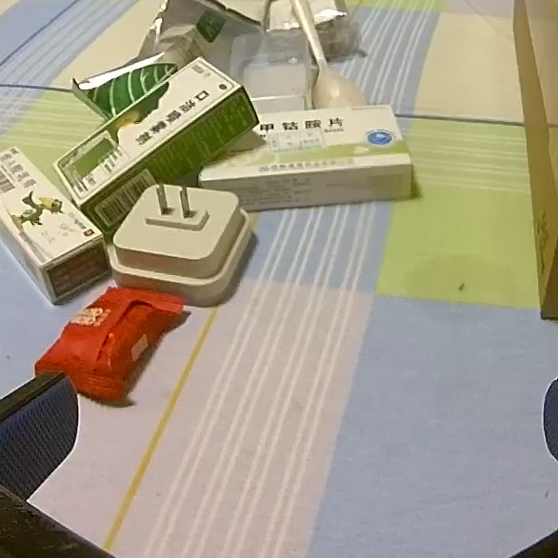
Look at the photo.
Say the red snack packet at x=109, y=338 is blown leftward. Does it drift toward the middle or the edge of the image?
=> the edge
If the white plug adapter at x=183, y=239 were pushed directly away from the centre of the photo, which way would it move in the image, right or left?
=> left
